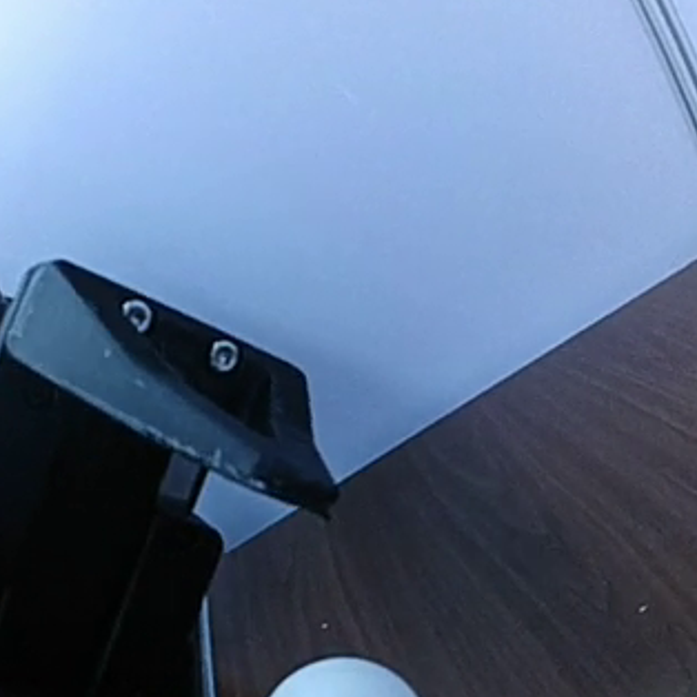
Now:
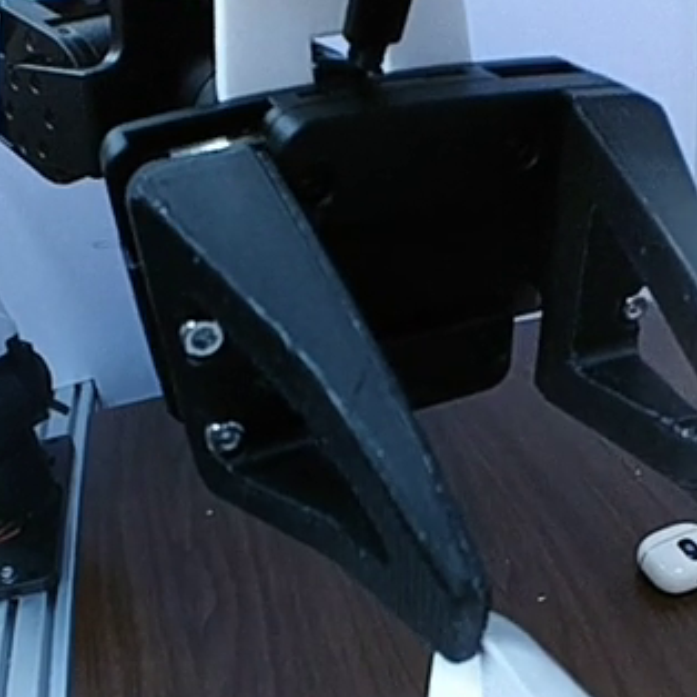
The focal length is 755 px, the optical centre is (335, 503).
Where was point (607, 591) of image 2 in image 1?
out of view
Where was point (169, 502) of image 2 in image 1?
[289, 628]
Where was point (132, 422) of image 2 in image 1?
[244, 564]
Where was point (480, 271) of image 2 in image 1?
moved
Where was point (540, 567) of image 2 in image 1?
[636, 577]
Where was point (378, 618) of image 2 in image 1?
[491, 679]
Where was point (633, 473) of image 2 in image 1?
out of view
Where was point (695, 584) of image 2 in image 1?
out of view
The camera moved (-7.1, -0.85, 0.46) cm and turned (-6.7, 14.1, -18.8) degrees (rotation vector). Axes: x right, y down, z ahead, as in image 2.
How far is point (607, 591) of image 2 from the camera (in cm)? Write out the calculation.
Same point in image 1: out of view, so can't triangulate
Depth ≈ 43.9 cm
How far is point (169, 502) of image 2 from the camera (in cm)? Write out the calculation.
Same point in image 1: (289, 628)
Lens distortion: small
Corrected for the turn = (289, 628) rotated by (6.7, -14.1, 18.8) degrees = (75, 490)
Parallax in x = 75 − 169 = -94 px
Pixels from centre = 75 − 335 = -260 px
Depth = (focal length × move right − pixels from centre × move ahead) / parallax = (755 × (-7.1) − (-260) × 0.46) / (-94) = (-5360.5 − (-119.6)) / (-94) = -5240.9 / (-94) = 55.8 cm
